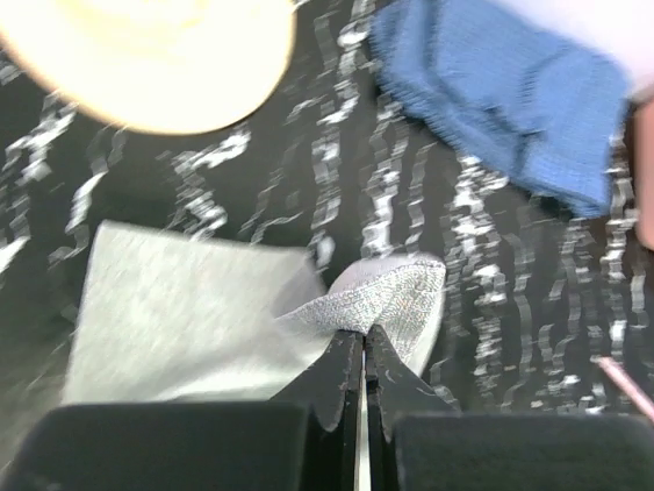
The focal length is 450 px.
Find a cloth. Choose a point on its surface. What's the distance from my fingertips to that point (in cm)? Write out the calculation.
Where the fingertips would meet: pixel (367, 333), depth ≈ 14.9 cm
Cloth: pixel (517, 95), depth ≈ 50.3 cm
Ahead = object depth − fingertip depth = 50.3 − 14.9 = 35.4 cm
Right of the fingertips ≈ 16.3 cm
Down from the fingertips ≈ -21.8 cm
Distance = √(ahead² + right² + down²) = √(35.4² + 16.3² + (-21.8)²) = 44.7 cm
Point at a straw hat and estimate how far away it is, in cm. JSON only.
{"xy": [151, 61], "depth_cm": 35.5}
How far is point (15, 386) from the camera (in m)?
0.31
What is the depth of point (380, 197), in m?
0.46
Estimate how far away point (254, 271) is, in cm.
39.2
